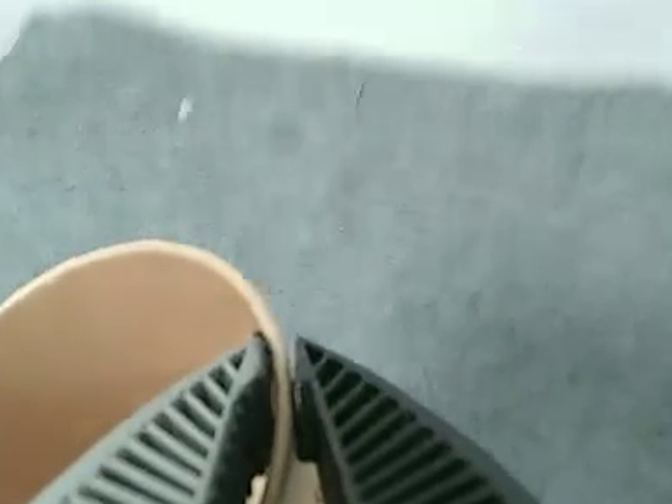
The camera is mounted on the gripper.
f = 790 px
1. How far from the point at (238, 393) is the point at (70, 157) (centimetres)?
32.5 centimeters.
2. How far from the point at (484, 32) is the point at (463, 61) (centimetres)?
2.5 centimeters.
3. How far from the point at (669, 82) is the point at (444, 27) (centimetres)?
11.5 centimeters.
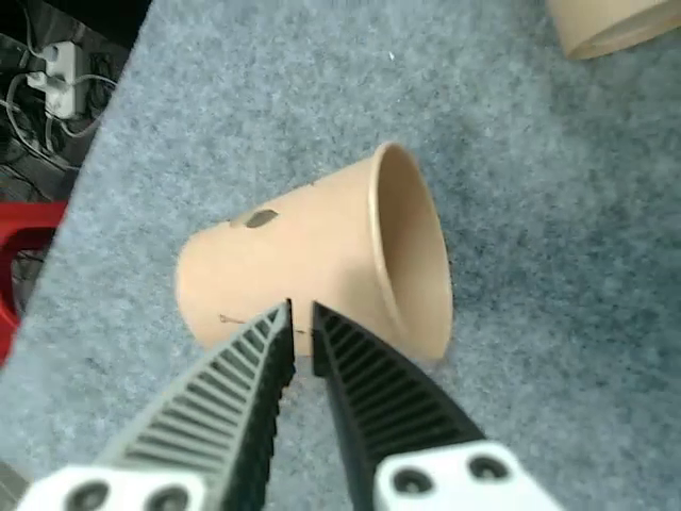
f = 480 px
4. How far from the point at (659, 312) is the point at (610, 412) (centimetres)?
4.3 centimeters.
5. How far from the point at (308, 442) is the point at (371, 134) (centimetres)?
14.9 centimeters.
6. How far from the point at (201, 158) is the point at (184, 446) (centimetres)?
19.5 centimeters.
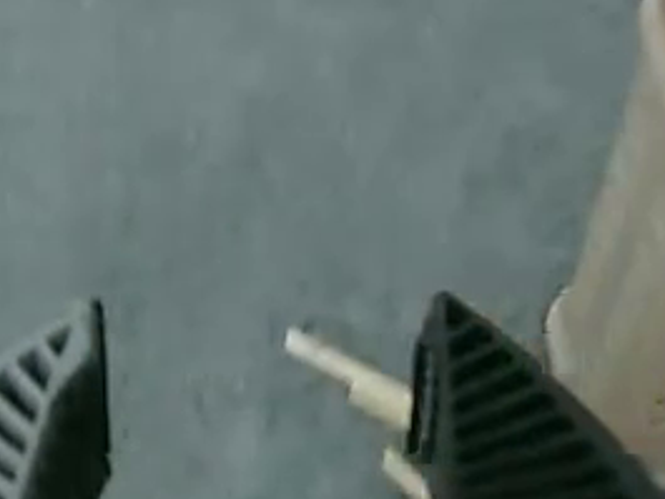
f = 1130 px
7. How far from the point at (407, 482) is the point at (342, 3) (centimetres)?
19.5 centimeters.
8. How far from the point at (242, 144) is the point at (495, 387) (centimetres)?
30.9 centimeters.
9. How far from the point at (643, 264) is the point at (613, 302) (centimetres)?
2.6 centimeters.
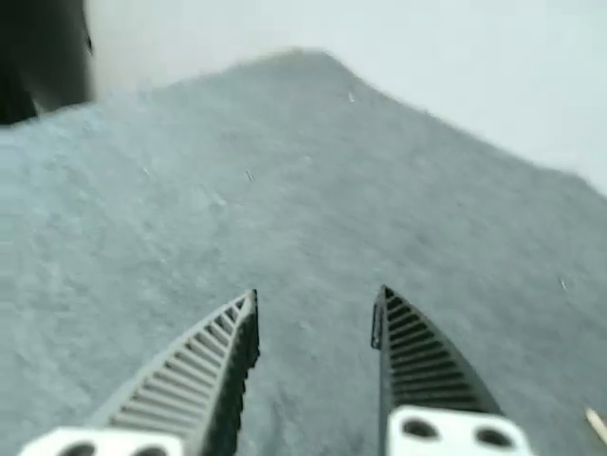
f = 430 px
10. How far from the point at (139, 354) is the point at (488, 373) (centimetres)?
17.8 centimeters.
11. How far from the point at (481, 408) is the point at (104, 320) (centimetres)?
19.3 centimeters.
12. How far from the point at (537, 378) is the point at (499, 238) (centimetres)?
9.8 centimeters.
